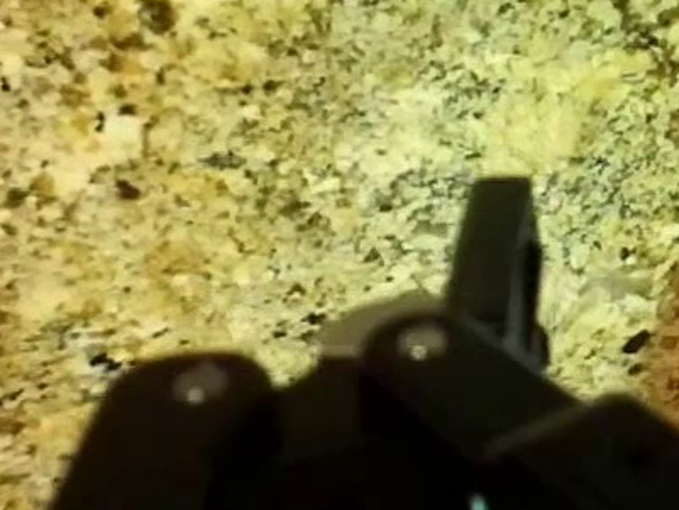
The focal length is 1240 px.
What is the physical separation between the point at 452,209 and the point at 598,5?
4.41 inches

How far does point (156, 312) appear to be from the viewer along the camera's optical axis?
0.541 metres

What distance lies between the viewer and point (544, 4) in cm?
46.5

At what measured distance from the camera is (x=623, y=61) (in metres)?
0.492

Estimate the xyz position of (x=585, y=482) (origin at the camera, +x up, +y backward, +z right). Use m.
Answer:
(-0.016, -0.089, 0.017)

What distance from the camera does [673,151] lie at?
0.537 metres

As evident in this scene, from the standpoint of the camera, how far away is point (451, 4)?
0.457 metres

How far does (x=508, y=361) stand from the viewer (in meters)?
0.114

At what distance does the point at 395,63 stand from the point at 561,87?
0.072 meters

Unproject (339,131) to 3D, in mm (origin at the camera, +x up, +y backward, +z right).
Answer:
(48, -490, 0)

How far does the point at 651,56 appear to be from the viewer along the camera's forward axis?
0.493 m

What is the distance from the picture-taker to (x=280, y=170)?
0.498 metres

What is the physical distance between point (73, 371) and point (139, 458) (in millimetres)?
458

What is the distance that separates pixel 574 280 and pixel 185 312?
17.5 centimetres

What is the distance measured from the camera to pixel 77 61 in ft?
1.463

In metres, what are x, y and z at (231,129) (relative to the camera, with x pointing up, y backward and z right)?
(0.047, -0.480, -0.038)

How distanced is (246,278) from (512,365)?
42.7 cm
